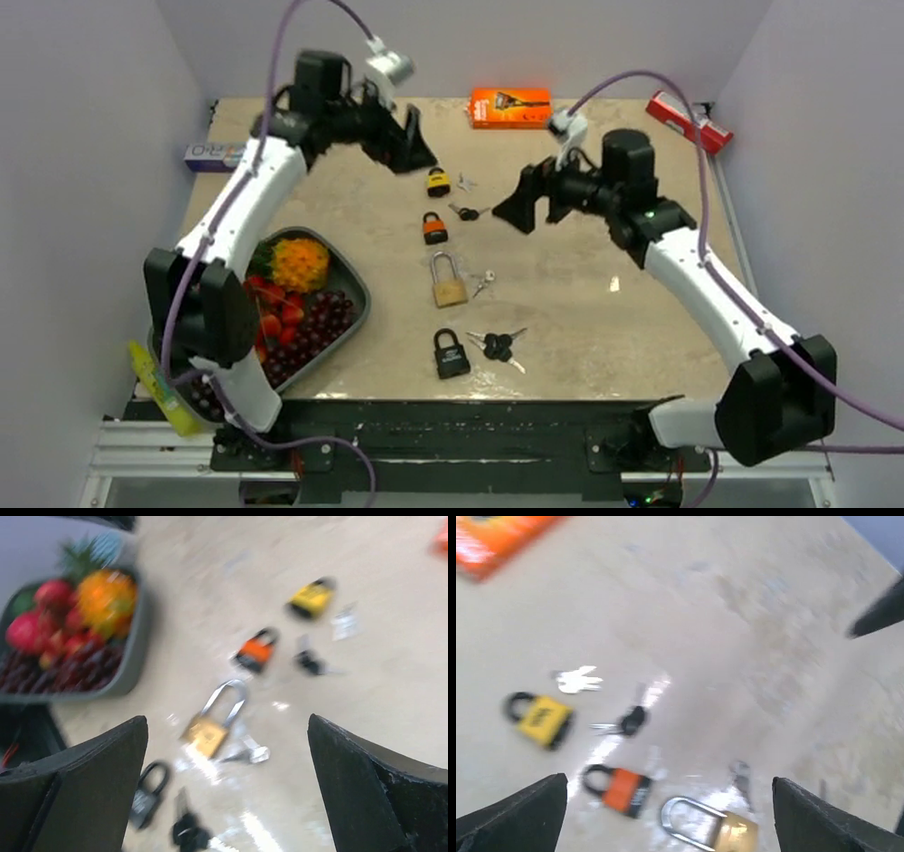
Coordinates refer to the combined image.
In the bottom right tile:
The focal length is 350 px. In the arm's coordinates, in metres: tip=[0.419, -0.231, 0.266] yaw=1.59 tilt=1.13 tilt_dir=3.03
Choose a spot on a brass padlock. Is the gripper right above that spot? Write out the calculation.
Brass padlock: at (718, 831)
Where the gripper would land: (616, 805)
Gap right in the image ≈ 0.117 m
Gap up in the image ≈ -0.028 m
Image right, in the arm's axes = (cos(yaw), sin(yaw)) = (cos(1.59), sin(1.59)) = (-0.019, 1.000)
Image up, in the arm's axes = (-sin(yaw), cos(yaw)) = (-1.000, -0.019)
Move = gap right × image right + gap up × image up = 0.117 × (-0.019, 1.000) + (-0.028) × (-1.000, -0.019) = (0.026, 0.118) m
Goal = tip + move = (0.419, -0.231) + (0.026, 0.118) = (0.445, -0.113) m
Length of the move = √(0.026² + 0.118²) = 0.121 m
Lined up (within 0.02 m)? 0.121 ≥ 0.02, so no
